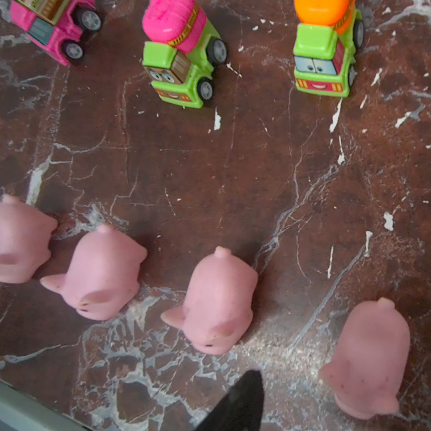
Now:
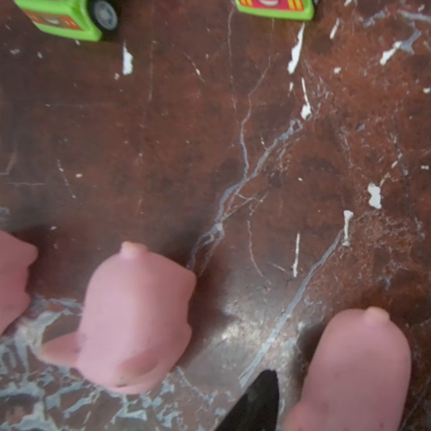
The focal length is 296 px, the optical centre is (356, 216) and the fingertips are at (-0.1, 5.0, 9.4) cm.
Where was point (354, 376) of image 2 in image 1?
[369, 343]
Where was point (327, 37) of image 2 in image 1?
[358, 107]
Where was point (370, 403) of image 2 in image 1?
[379, 363]
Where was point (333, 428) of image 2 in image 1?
[353, 378]
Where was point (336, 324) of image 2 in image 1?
[357, 310]
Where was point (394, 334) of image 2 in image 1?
[397, 317]
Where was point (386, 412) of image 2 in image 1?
[390, 371]
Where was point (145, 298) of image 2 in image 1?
[229, 285]
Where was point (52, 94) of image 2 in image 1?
[163, 142]
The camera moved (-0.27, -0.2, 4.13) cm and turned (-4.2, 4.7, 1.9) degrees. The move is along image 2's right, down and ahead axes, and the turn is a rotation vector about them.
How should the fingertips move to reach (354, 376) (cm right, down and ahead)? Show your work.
Same point in image 1: (369, 343)
Lens distortion: small
With the camera's turn undone = (369, 343) rotated by (4.2, -4.7, -1.9) degrees = (348, 318)
Shift in y = 318 - 376 = -58 px
Pixels from centre = 318 - 216 = 102 px
Depth = (focal length * move down - pixels from centre * move ahead) / shift = (296 * (-0.2) - 102 * 4.13) / (-58) = (-59.2 - 421.26) / (-58) = -480.46 / (-58) = 8.3 cm
Right of the camera ~ 0.0 cm
Down from the camera ~ 4.2 cm
From the fingertips = (right, down, depth) - fingertips = (0.0, 4.2, 8.3) - (-0.1, 5.0, 9.4) = (0.1, -0.8, -1.1) cm
If I closed now, would that point be between the fingertips? maybe
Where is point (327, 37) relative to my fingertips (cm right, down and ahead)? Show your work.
Same point in image 1: (358, 107)
Lens distortion: small
With the camera's turn undone = (358, 107) rotated by (4.2, -4.7, -1.9) degrees = (329, 82)
Shift in y = 82 - 37 = 45 px
Pixels from centre = 82 - 216 = -134 px
Depth = (focal length * move down - pixels from centre * move ahead) / shift = (296 * (-0.2) - (-134) * 4.13) / 45 = (-59.2 - (-553.42)) / 45 = 494.22 / 45 = 11.0 cm
Right of the camera ~ -1.1 cm
Down from the camera ~ -6.3 cm
From the fingertips = (right, down, depth) - fingertips = (-1.1, -6.3, 11.0) - (-0.1, 5.0, 9.4) = (-1.0, -11.3, 1.6) cm
If I closed now, would that point be between the fingertips? no
